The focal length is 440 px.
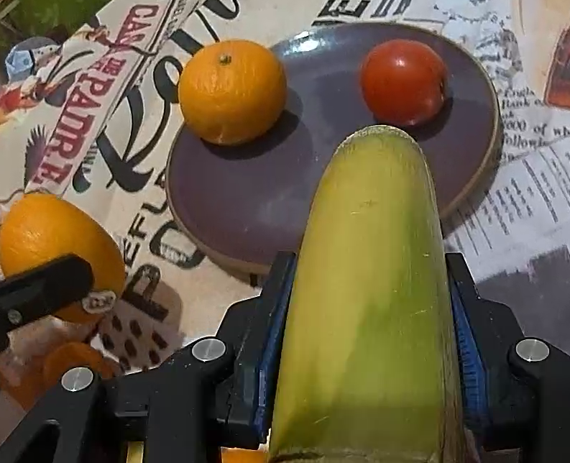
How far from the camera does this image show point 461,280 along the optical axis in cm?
9.7

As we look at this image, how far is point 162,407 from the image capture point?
0.230ft

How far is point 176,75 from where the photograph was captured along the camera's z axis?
356 mm

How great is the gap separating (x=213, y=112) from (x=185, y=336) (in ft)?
0.398

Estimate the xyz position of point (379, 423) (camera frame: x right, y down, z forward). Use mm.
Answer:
(14, 32, 67)

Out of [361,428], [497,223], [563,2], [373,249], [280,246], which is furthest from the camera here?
[563,2]

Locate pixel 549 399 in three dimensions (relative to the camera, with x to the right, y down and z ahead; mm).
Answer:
(42, 30, 61)

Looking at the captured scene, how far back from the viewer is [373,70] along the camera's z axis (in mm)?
217

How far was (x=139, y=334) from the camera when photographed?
0.227m

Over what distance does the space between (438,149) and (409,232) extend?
0.135 m

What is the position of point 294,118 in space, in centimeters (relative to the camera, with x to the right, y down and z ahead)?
(0.5, -7.0, 27.1)

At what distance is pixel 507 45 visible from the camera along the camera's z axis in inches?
9.40

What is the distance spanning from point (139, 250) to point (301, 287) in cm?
18.9

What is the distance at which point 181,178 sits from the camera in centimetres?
26.0

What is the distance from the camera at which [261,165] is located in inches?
10.24

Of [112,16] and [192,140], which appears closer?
[192,140]

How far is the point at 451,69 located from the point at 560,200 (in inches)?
4.05

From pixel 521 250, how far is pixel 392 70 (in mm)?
109

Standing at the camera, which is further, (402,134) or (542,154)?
(542,154)

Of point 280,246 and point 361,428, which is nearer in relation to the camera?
point 361,428

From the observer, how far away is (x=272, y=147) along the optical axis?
264 millimetres

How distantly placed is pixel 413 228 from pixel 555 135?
6.14 inches

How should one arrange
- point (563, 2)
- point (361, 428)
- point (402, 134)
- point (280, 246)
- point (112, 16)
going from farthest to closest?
1. point (112, 16)
2. point (563, 2)
3. point (280, 246)
4. point (402, 134)
5. point (361, 428)
